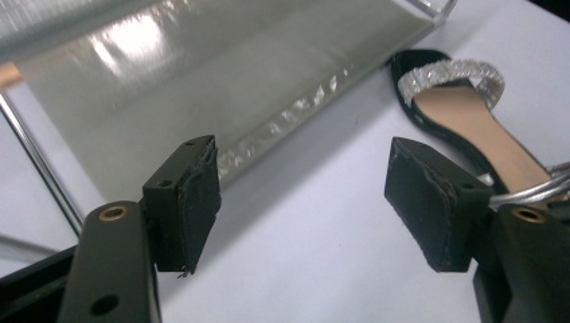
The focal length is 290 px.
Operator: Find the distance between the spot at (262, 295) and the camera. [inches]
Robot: roughly 8.9 in
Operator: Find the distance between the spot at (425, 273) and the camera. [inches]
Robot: roughly 9.6 in
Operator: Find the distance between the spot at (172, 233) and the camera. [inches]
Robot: roughly 2.9 in
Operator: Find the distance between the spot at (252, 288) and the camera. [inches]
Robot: roughly 9.0 in
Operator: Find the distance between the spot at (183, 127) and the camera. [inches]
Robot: roughly 11.1 in
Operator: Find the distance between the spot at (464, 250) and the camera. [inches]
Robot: roughly 2.9 in
